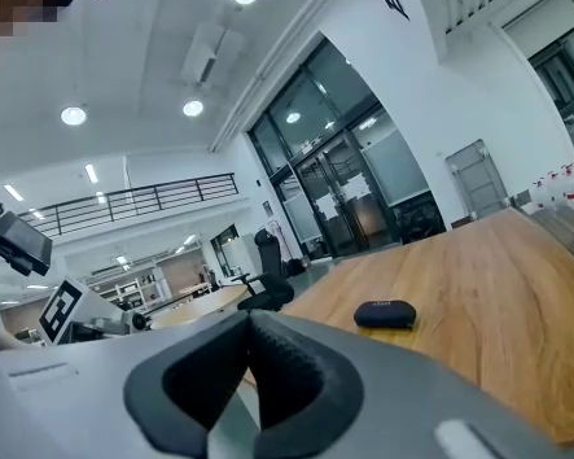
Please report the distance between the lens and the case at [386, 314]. About 0.420 meters
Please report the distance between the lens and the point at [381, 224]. About 3.561 meters
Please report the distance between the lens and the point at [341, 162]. About 3.725 meters
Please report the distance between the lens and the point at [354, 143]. About 3.409 meters
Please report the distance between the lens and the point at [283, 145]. About 4.351 meters
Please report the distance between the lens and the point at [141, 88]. About 2.582 meters
